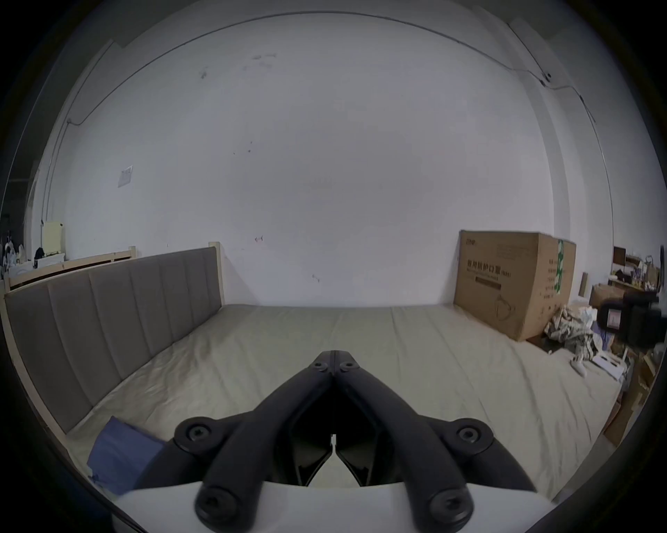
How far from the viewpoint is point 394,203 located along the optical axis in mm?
1053

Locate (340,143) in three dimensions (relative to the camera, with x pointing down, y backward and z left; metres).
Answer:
(-0.705, -0.984, -0.040)

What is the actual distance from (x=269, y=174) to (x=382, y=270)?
855 millimetres

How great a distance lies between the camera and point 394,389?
0.452 meters

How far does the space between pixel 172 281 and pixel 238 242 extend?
49.4 centimetres

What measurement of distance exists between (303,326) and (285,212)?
619mm

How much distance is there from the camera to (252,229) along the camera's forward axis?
1052 mm

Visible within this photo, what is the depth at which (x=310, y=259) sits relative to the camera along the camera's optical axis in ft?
3.583

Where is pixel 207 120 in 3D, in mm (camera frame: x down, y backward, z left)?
(-1006, -916, 863)

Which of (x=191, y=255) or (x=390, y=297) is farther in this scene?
(x=390, y=297)

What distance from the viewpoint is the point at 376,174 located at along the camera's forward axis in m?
1.021

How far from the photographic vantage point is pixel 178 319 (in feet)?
2.101

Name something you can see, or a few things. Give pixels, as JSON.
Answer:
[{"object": "grey padded headboard", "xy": [107, 316]}, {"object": "shirt", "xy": [121, 456]}]

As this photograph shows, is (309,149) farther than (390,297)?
No

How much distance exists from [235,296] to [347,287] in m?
0.689

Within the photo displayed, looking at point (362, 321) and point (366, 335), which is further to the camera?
point (362, 321)

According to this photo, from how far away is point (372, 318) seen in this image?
961 mm

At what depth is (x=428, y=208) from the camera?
1.062 meters
